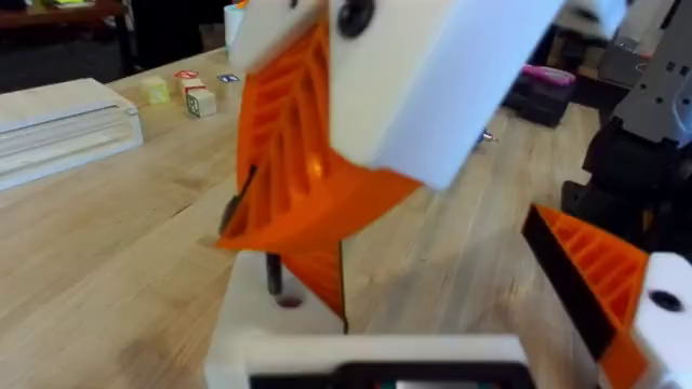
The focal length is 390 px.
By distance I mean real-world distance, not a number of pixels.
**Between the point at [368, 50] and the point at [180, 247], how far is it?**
33.4 centimetres

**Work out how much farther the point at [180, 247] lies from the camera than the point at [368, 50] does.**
28.2 centimetres

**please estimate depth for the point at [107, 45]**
321.2 centimetres

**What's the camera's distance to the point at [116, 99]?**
48.2 centimetres

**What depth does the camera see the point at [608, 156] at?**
38.8 centimetres

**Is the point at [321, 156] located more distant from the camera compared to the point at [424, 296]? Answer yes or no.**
no

